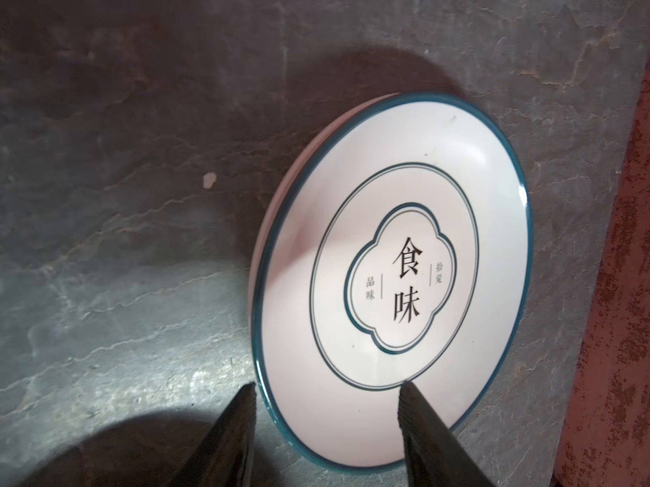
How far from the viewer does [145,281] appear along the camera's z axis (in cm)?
12.5

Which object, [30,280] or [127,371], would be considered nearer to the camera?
[30,280]

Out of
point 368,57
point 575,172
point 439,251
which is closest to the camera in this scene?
point 368,57

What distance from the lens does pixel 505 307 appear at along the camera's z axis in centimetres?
19.9

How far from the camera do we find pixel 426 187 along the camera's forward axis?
162 mm

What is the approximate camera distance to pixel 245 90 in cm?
12.9

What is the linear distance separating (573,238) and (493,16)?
0.24 m

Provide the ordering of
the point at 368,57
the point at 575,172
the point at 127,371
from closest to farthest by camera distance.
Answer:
the point at 127,371 < the point at 368,57 < the point at 575,172

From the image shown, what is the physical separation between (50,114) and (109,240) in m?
0.05

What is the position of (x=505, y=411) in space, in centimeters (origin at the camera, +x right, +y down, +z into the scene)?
(19.6, 17.0, 29.6)

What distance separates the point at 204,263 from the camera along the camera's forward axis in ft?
0.44

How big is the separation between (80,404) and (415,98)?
20.0 centimetres

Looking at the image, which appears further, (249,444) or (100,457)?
(100,457)

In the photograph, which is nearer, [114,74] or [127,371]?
[114,74]

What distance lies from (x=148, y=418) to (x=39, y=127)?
0.413 ft

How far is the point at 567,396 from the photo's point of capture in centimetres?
36.4

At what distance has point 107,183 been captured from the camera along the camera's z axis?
0.370ft

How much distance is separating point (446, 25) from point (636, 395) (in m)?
0.51

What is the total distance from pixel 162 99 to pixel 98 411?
5.23 inches

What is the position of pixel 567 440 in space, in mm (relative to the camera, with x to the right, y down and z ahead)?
(392, 299, 440)

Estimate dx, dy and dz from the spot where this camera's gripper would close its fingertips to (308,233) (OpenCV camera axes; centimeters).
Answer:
(-0.8, -5.5, 3.5)

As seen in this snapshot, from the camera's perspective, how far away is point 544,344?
30.9 cm

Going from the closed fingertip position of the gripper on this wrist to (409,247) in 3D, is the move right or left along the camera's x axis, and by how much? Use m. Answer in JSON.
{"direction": "right", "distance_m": 0.051}

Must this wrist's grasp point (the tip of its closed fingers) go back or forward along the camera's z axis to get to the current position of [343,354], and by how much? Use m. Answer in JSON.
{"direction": "forward", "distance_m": 0.062}

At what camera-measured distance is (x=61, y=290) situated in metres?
0.11

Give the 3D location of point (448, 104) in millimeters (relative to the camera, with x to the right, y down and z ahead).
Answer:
(63, -66, 138)

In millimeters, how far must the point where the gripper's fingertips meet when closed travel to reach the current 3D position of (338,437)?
71
